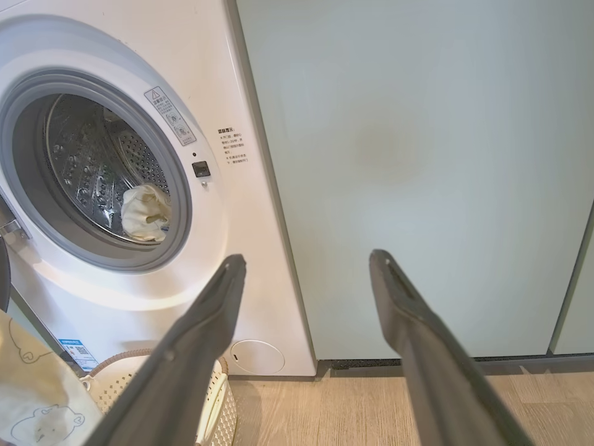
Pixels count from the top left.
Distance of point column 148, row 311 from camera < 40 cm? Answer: No
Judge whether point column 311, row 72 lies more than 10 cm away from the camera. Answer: Yes
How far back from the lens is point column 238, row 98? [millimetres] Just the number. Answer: 373
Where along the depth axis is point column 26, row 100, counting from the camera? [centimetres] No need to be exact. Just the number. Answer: 45
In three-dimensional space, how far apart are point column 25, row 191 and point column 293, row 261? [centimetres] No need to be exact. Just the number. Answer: 49
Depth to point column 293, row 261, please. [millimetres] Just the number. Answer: 494
